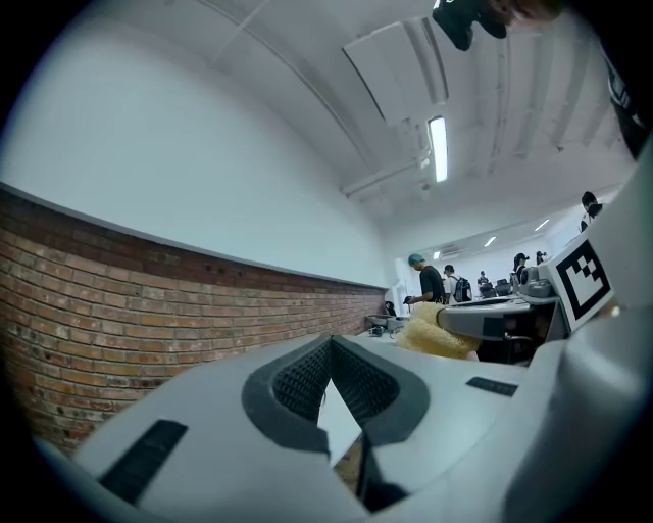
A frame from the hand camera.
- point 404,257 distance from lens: 3830 millimeters
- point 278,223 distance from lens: 1043 millimeters
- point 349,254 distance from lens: 1901 millimeters
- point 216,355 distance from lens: 621 millimeters
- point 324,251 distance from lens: 1453 millimeters
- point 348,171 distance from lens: 2250 millimeters
